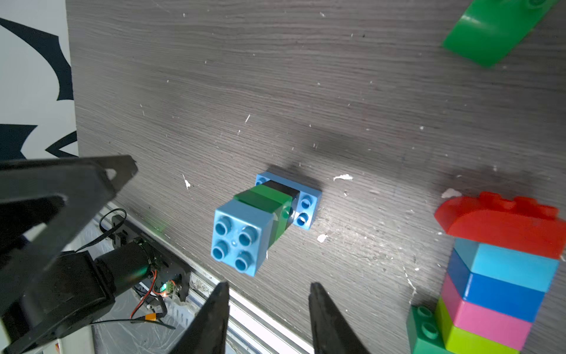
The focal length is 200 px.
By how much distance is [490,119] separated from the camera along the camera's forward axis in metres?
0.13

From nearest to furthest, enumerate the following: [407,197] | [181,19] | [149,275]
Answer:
1. [407,197]
2. [181,19]
3. [149,275]

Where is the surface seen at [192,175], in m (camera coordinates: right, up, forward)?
(-0.109, 0.004, 0.268)

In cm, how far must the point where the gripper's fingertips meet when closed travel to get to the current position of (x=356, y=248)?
11.6

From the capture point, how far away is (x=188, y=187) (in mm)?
276

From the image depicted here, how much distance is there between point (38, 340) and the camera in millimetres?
213

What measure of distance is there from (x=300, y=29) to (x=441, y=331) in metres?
0.25

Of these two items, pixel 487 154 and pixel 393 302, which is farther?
pixel 393 302

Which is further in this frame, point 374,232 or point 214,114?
point 214,114

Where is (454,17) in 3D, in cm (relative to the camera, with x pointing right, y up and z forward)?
(11.8, 9.7, 12.8)

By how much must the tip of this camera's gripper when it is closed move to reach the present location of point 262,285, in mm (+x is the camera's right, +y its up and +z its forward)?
(-14, -72, 149)

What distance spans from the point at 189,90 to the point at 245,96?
85 mm

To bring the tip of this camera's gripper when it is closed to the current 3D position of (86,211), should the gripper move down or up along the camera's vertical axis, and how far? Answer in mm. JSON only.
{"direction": "up", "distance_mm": 36}

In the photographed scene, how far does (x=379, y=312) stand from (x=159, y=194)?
317 mm

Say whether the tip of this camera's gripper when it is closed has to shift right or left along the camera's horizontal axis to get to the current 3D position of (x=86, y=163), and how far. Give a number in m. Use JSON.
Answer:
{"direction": "left", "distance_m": 0.087}

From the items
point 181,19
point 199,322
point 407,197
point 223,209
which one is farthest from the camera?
point 181,19

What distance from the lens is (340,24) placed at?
0.16 metres

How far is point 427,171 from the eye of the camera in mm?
148

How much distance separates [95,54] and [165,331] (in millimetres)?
473

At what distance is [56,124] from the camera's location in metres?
0.41

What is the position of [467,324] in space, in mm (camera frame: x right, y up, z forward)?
(124, -87, 126)

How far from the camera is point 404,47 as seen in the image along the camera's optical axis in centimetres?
14.2

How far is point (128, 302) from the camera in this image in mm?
426

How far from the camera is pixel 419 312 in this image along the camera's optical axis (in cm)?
15.8

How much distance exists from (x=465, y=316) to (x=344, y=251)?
0.09m

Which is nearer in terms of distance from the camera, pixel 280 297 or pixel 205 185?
pixel 280 297

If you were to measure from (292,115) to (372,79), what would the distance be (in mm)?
70
